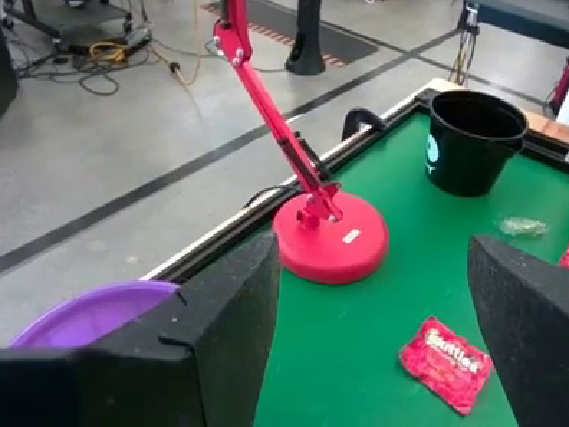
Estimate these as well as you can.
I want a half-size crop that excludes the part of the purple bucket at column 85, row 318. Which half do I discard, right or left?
Left

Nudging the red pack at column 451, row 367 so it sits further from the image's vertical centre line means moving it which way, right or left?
Right

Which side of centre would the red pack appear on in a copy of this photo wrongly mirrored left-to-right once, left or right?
Left

